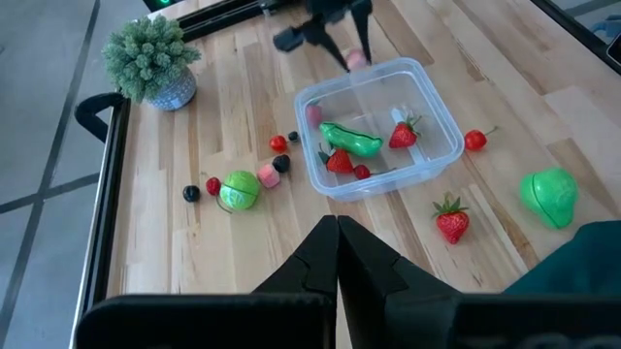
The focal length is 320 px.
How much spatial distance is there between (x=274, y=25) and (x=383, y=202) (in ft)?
1.507

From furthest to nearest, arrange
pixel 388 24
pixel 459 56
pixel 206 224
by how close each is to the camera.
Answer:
pixel 388 24 > pixel 459 56 > pixel 206 224

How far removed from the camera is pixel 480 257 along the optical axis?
0.325m

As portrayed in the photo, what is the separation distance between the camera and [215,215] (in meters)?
0.433

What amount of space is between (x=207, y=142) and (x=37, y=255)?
182.9 centimetres

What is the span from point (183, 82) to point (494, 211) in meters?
0.502

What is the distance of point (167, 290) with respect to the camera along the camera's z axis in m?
0.395

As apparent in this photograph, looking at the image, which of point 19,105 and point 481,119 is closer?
point 481,119

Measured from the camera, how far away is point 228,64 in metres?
0.608

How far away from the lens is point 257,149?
0.476 m

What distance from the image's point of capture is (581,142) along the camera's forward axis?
36.1 centimetres

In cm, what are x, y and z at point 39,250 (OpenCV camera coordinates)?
(-149.4, 39.9, 169.5)

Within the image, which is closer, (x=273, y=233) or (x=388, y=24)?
(x=273, y=233)

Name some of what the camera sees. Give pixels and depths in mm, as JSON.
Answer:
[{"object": "tupperware", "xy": [434, 115], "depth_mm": 379}]

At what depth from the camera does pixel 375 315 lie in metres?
0.065

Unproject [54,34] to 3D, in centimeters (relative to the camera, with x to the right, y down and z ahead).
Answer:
(-252.1, -139.8, 303.3)

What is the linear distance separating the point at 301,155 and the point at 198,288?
8.59 inches

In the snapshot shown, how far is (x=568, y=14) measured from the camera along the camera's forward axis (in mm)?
461
